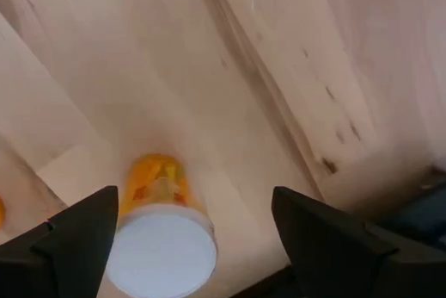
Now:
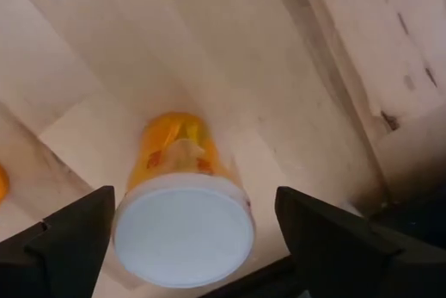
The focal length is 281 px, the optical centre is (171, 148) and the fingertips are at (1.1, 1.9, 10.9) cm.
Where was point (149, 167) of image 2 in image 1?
[135, 199]
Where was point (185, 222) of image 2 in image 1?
[162, 244]
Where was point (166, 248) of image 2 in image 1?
[147, 267]
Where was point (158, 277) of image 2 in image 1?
[139, 291]
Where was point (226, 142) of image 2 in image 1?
[197, 182]
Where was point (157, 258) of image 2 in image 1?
[140, 276]
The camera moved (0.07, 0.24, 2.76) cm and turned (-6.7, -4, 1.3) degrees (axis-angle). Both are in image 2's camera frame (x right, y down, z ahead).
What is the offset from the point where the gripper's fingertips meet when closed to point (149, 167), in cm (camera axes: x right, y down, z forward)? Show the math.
Match in image 1: (135, 199)
Lens distortion: small
Without the rotation = (135, 199) rotated by (6.7, 4, -1.3) degrees = (156, 166)
Disparity in x = 156 - 149 = 7 px, too small to triangulate
Depth ≈ 10.4 cm
Right of the camera = (x - centre x) · depth / focal length = (149 - 171) · 10.4 / 281 = -0.8 cm
Down from the camera = (y - centre y) · depth / focal length = (167 - 148) · 10.4 / 281 = 0.7 cm
Offset = (right, down, depth) - fingertips = (-0.8, 0.7, 10.4) - (1.1, 1.9, 10.9) = (-1.9, -1.2, -0.5) cm
Would the fingertips close on that exact spot? maybe
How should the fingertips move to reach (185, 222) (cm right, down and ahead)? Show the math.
Match in image 1: (162, 244)
Lens distortion: small
Without the rotation = (162, 244) rotated by (6.7, 4, -1.3) degrees = (183, 209)
Disparity in y = 209 - 222 = -13 px
Pixels from centre = 209 - 148 = 61 px
Depth = (focal length · move down - pixels from centre · move ahead) / disparity = (281 · 0.24 - 61 · 2.76) / (-13) = (67.44 - 168.36) / (-13) = -100.92 / (-13) = 7.8 cm
Right of the camera = (x - centre x) · depth / focal length = (185 - 171) · 7.8 / 281 = 0.4 cm
Down from the camera = (y - centre y) · depth / focal length = (222 - 148) · 7.8 / 281 = 2.1 cm
Offset = (right, down, depth) - fingertips = (0.4, 2.1, 7.8) - (1.1, 1.9, 10.9) = (-0.7, 0.2, -3.1) cm
Would the fingertips close on that exact spot? maybe
